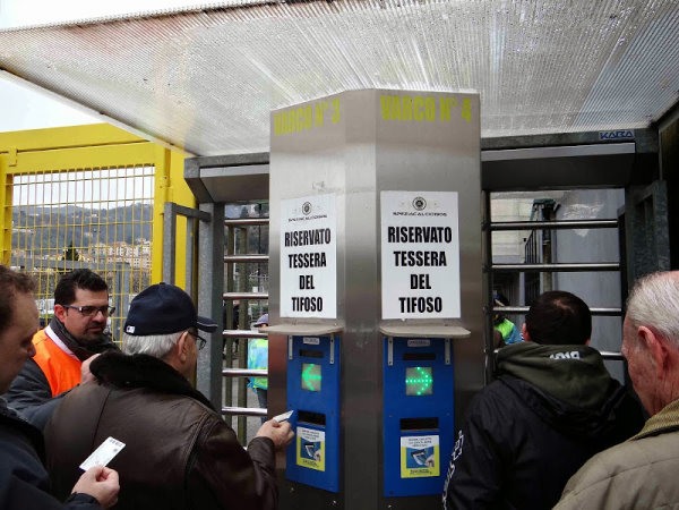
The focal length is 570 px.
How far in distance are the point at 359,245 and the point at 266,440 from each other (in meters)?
1.11

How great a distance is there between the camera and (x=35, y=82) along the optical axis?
3.48 meters

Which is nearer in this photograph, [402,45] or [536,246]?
[402,45]

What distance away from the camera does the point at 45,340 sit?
127 inches

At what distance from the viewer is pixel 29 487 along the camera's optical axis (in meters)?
1.33

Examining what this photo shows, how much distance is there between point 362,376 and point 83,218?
3.40m

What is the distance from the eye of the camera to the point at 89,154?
16.8 feet

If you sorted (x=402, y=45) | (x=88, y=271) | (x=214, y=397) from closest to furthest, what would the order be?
(x=402, y=45) < (x=88, y=271) < (x=214, y=397)

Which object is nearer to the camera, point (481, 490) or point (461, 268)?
point (481, 490)

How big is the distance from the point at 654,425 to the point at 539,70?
7.71 feet

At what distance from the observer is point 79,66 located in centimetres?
321

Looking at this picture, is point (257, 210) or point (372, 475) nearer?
point (372, 475)

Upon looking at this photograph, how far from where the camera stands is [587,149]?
3.73 meters

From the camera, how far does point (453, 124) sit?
3.14 metres

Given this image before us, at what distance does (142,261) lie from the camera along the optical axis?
16.3 ft

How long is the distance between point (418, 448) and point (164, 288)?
1601mm

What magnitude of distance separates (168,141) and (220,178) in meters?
0.47

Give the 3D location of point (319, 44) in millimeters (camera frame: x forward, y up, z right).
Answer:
(2844, 1052, -99)

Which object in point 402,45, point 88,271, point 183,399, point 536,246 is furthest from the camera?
point 536,246

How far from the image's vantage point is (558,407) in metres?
2.06

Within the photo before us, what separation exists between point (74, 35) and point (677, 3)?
9.06 feet

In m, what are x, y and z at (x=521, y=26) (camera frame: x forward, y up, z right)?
(2.60, 1.05, 0.83)

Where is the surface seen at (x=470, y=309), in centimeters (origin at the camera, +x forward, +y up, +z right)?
(309, -30, 71)
